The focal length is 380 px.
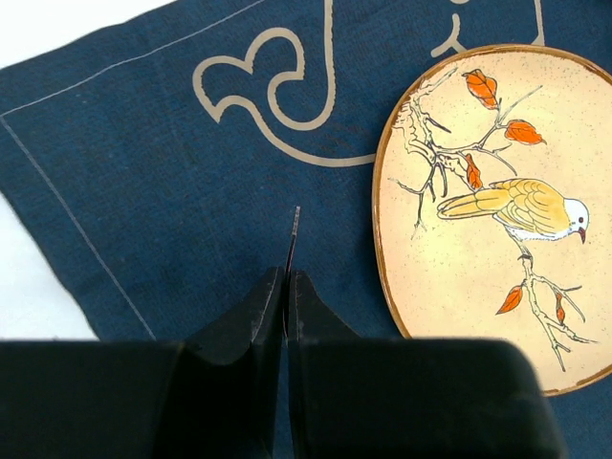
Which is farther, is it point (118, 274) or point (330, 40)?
point (330, 40)

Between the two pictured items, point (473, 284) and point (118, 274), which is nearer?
point (118, 274)

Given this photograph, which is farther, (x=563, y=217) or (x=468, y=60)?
(x=563, y=217)

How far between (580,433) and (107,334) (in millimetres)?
286

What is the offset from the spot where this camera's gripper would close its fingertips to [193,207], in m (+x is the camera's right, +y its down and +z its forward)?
(-0.049, -0.031, 0.040)

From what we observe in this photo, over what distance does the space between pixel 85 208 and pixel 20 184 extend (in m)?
0.030

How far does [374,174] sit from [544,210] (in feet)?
0.393

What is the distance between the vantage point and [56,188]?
0.579ft

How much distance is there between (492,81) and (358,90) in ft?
0.256

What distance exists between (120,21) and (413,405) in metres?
0.221

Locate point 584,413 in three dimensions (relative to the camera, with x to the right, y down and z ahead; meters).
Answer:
(0.179, 0.113, 0.234)

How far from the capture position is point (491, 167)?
217 mm

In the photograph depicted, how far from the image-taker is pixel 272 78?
0.199 m

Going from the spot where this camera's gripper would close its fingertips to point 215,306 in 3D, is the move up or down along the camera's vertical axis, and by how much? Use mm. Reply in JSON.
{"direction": "down", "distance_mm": 19}

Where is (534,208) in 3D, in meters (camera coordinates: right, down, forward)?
(0.139, -0.016, 0.222)

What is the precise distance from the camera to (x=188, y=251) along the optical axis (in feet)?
0.617

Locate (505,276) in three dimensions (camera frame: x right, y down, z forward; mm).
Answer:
(119, 24, 217)

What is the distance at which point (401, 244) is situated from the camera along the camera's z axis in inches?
7.80

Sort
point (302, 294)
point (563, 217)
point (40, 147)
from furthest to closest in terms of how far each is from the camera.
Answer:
point (563, 217)
point (40, 147)
point (302, 294)

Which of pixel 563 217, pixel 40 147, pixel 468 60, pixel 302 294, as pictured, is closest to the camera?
pixel 302 294

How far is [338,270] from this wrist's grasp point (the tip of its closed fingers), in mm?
59

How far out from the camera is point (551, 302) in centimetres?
22.2

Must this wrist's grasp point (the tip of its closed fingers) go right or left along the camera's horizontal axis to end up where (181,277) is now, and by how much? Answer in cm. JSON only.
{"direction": "left", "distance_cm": 5.5}

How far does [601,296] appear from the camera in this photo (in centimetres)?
22.7

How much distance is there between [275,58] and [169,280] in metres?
0.129

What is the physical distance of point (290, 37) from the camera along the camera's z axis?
201 mm

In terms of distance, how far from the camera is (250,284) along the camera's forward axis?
0.636ft
